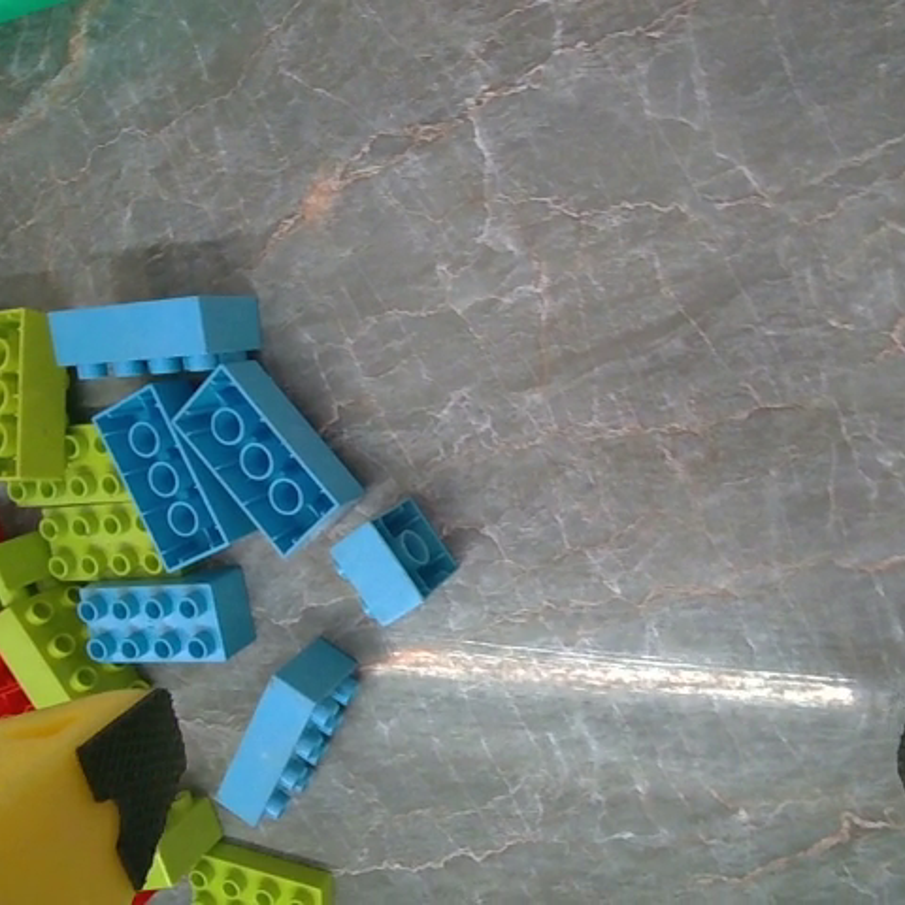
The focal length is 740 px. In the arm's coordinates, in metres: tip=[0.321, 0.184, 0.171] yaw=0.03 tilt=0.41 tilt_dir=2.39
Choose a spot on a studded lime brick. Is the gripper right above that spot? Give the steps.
Studded lime brick: pixel (10, 378)
Spot straight below the gripper: (677, 477)
Error right in the picture ≈ -0.246 m
Error up in the picture ≈ 0.029 m
Picture right, in the arm's axes = (cos(yaw), sin(yaw)) = (cos(0.03), sin(0.03)) = (1.000, 0.030)
Picture up, in the arm's axes = (-sin(yaw), cos(yaw)) = (-0.030, 1.000)
Move = error right × picture right + error up × picture up = -0.246 × (1.000, 0.030) + 0.029 × (-0.030, 1.000) = (-0.247, 0.022) m
New position = tip + move = (0.321, 0.184) + (-0.247, 0.022) = (0.074, 0.206) m
Length of the move = √((-0.247)² + 0.022²) = 0.248 m
Lined up (within 0.02 m)? 0.248 ≥ 0.02, so no
